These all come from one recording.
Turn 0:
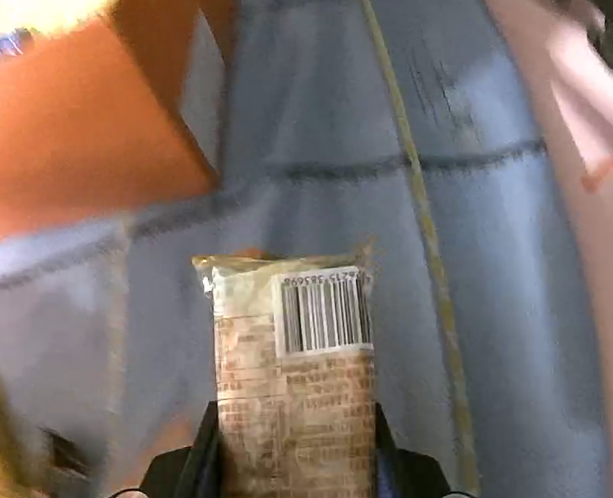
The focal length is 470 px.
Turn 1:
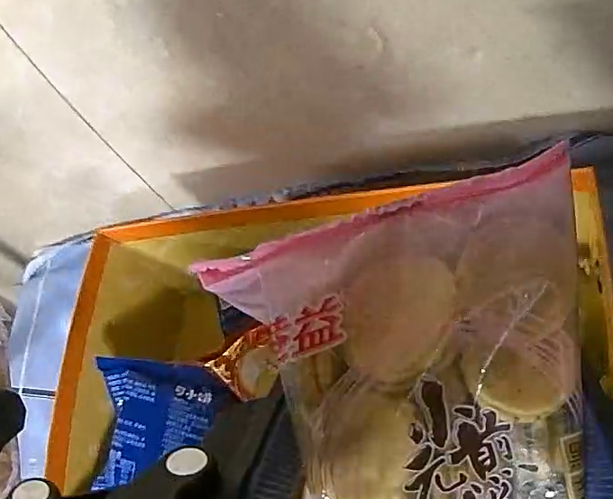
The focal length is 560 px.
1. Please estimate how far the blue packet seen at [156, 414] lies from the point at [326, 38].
0.241 m
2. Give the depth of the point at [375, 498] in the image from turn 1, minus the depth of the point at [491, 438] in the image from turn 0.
-0.051 m
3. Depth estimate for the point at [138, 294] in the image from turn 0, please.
0.205 m
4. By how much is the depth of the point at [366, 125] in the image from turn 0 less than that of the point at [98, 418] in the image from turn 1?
0.124 m
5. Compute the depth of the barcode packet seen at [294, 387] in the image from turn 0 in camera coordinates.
0.099 m
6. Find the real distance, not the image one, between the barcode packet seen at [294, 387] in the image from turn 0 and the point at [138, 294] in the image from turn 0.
0.129 m
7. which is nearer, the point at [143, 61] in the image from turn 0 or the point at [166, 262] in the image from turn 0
the point at [143, 61] in the image from turn 0
